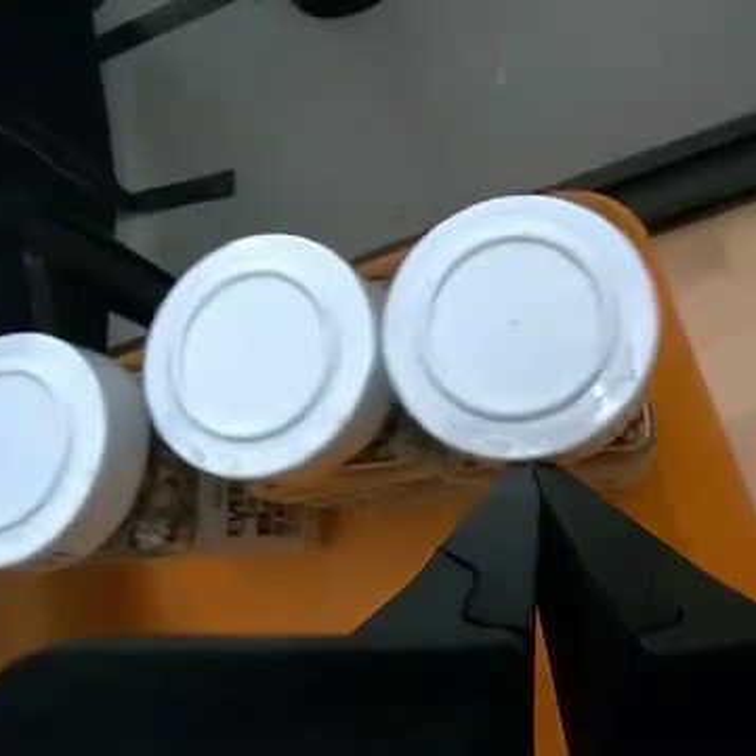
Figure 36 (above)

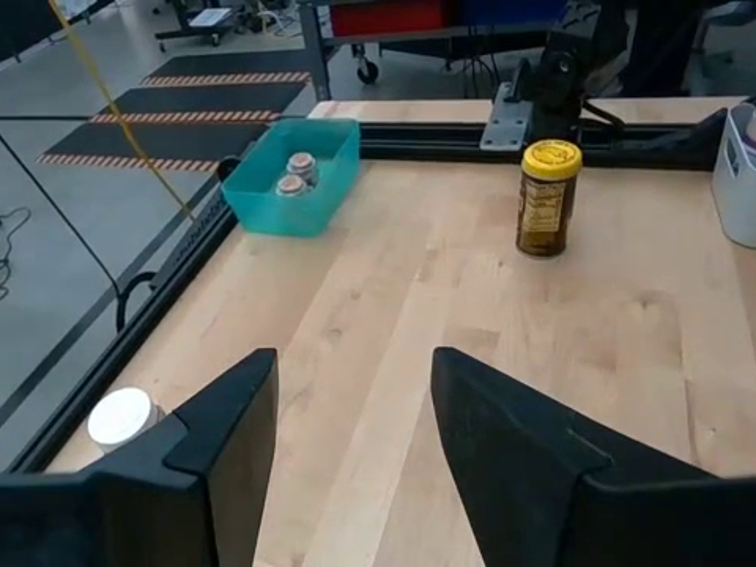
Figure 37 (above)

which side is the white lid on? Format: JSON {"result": "left"}
